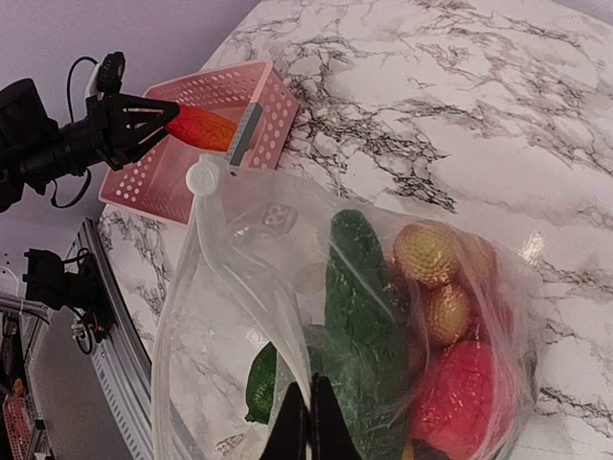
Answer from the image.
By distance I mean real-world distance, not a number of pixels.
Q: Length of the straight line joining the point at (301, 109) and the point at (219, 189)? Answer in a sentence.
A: The direct distance between the point at (301, 109) and the point at (219, 189) works out to 29.1 cm.
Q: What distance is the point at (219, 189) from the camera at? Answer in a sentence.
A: The point at (219, 189) appears at a camera distance of 14.6 cm.
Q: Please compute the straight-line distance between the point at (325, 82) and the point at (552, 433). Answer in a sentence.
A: The Euclidean distance from the point at (325, 82) to the point at (552, 433) measures 44.5 cm.
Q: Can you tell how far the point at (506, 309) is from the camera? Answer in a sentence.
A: In this image, the depth of the point at (506, 309) is roughly 21.7 cm.
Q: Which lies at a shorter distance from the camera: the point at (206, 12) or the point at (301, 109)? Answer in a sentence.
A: Depth-wise, of the point at (206, 12) and the point at (301, 109), the nearer is the point at (301, 109).
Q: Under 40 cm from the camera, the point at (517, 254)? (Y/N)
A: Y
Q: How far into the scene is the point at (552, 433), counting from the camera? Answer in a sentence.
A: The distance from the camera to the point at (552, 433) comes out to 16.8 cm.
